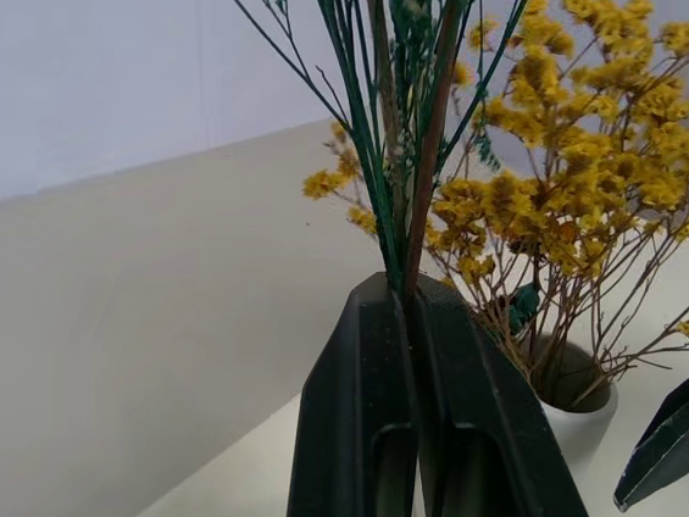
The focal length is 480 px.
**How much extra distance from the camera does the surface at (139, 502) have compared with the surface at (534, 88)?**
12.0 centimetres.

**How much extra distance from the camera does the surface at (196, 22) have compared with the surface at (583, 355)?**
30.7 centimetres.

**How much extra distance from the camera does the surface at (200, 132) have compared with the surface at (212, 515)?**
34.6 centimetres.

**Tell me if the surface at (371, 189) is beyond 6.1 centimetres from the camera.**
Yes.

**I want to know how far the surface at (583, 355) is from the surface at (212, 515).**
23.4 centimetres.

